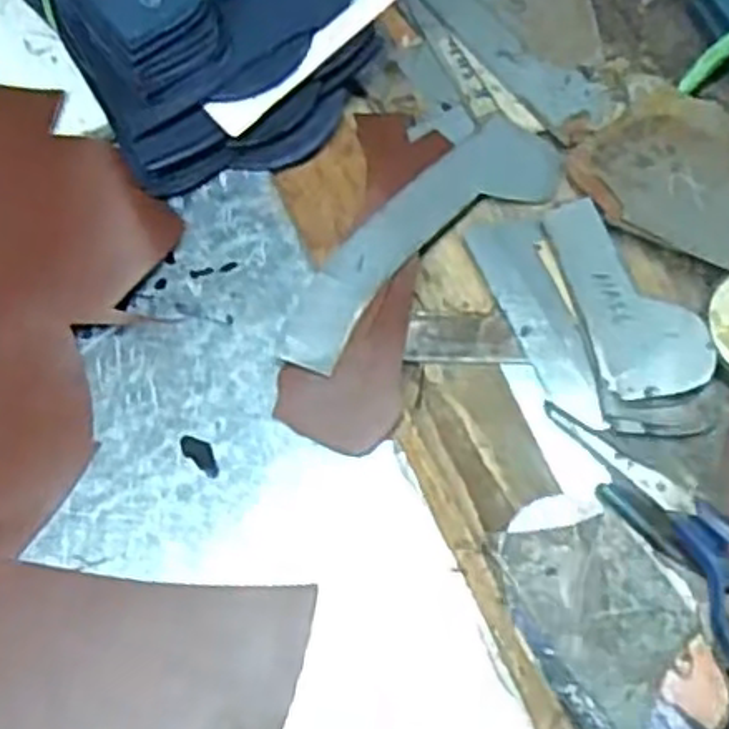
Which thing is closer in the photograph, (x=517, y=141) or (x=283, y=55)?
(x=283, y=55)

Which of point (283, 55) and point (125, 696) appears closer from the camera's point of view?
point (125, 696)

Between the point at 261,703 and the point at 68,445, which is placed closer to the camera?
the point at 261,703

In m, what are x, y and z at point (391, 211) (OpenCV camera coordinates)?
(0.015, -0.093, 0.568)

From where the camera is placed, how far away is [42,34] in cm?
59.6

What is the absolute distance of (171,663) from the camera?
0.47 m

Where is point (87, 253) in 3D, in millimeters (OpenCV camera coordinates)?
(-161, -65, 538)

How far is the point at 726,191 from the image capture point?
570 millimetres

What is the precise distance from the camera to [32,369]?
0.52 meters

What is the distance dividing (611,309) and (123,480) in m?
0.29

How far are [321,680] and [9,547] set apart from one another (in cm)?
17.6

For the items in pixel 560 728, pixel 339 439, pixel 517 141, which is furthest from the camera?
pixel 517 141

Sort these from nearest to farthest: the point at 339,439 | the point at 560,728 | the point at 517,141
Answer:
the point at 560,728
the point at 339,439
the point at 517,141

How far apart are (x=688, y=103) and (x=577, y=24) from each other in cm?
9.6

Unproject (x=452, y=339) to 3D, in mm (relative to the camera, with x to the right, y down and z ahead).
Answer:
(51, -15, 557)

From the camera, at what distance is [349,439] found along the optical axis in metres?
0.51

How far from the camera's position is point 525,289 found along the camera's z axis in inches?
22.21

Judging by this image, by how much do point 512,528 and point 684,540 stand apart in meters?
0.09

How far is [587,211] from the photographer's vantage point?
57.7 cm

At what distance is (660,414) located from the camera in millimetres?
529

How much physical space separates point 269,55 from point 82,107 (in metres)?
0.13

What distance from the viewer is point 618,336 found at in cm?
54.4

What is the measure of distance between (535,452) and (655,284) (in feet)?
0.43
